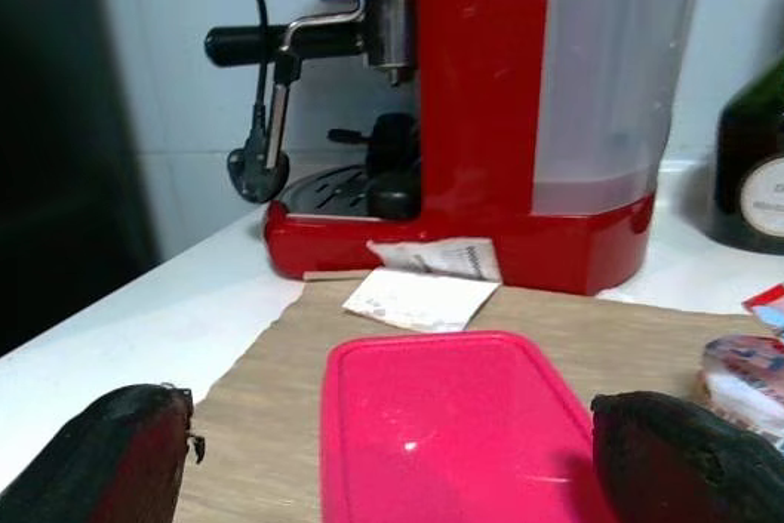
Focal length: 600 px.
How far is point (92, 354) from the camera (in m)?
0.33
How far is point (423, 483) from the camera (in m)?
0.12
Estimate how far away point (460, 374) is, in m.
0.16
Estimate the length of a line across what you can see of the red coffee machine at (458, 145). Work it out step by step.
Physical size: about 27.7 cm
Opposite edges: (245, 145), (664, 145)
Apparent size = 664 - 245 = 419 px
